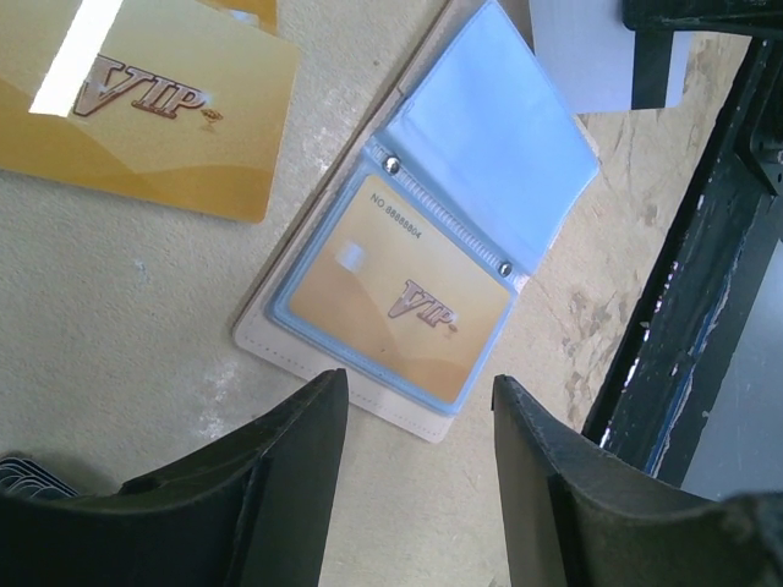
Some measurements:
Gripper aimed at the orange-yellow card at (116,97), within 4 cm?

No.

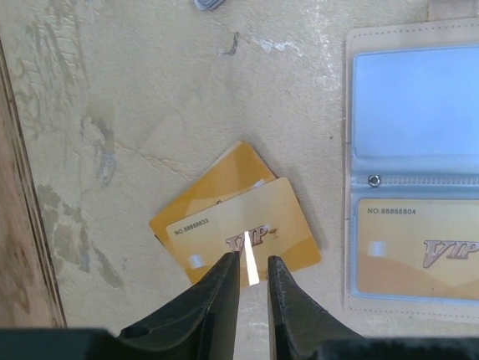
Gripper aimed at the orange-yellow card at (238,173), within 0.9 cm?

No.

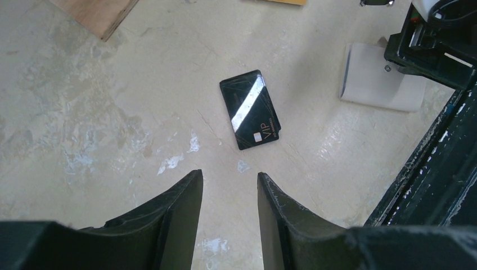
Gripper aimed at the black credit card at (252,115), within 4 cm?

No.

